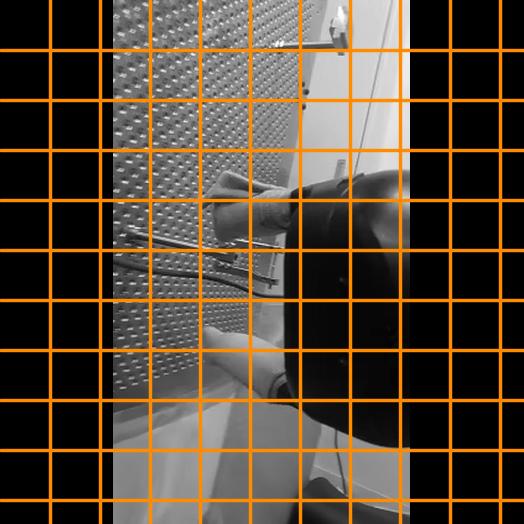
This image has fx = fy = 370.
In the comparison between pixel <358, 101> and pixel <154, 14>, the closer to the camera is pixel <154, 14>.
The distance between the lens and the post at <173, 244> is 37.3 centimeters.
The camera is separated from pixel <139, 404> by 46.6 centimeters.
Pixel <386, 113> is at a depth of 128.1 centimeters.
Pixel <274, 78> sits 60.1 centimeters from the camera.
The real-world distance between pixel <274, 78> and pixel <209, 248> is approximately 38.6 centimeters.
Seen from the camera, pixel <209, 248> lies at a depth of 35.1 centimeters.
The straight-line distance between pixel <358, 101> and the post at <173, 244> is 97.9 centimeters.
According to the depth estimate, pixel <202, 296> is 54.6 centimeters from the camera.
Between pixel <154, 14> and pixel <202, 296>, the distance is 34.1 centimeters.
